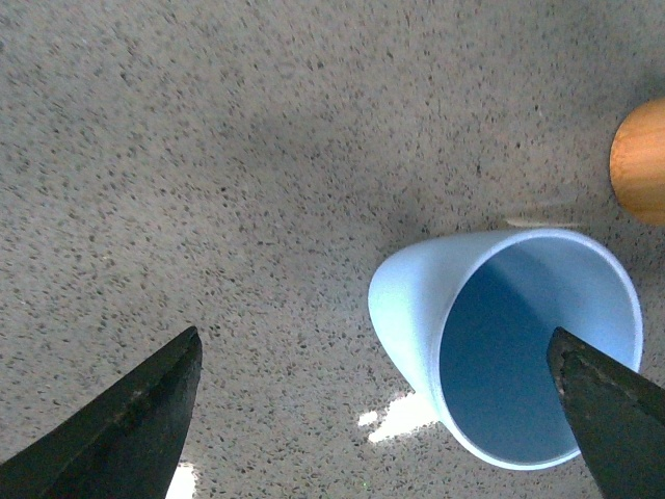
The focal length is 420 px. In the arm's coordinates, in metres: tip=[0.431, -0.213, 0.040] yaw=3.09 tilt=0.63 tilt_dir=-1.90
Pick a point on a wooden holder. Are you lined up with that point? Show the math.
Wooden holder: pixel (638, 148)
Going straight down, the gripper lands at: (300, 313)
Gap right in the image ≈ 0.190 m
Gap up in the image ≈ 0.099 m
Image right, in the arm's axes = (cos(yaw), sin(yaw)) = (cos(3.09), sin(3.09)) = (-0.999, 0.052)
Image up, in the arm's axes = (-sin(yaw), cos(yaw)) = (-0.052, -0.999)
Move = gap right × image right + gap up × image up = 0.190 × (-0.999, 0.052) + 0.099 × (-0.052, -0.999) = (-0.195, -0.089) m
Goal = tip + move = (0.431, -0.213) + (-0.195, -0.089) = (0.236, -0.302) m
Length of the move = √((-0.195)² + (-0.089)²) = 0.214 m
Lined up (within 0.02 m)? 0.214 ≥ 0.02, so no
